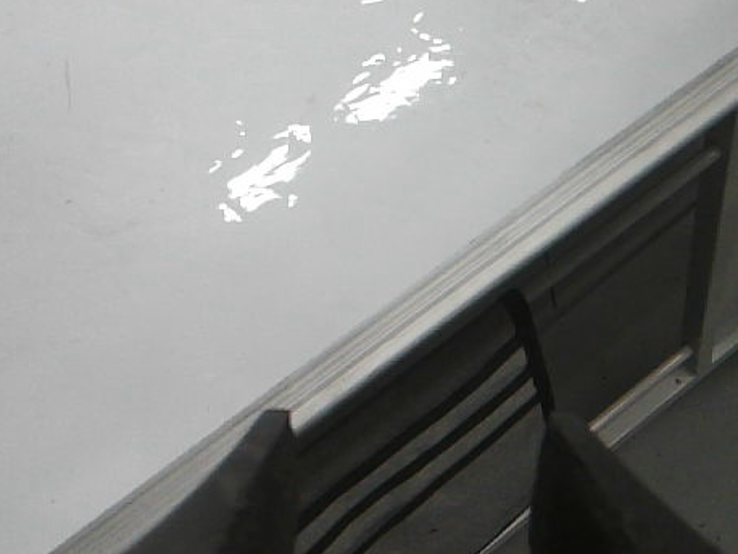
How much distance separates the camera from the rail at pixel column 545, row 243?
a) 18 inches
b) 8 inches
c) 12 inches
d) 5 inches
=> c
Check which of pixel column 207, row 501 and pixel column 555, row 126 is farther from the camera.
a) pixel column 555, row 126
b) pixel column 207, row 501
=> a
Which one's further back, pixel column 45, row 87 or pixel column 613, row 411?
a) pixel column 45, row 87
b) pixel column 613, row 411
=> b
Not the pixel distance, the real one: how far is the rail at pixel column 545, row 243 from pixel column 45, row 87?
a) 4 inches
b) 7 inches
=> b
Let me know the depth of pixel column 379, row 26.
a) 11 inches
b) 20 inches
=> a
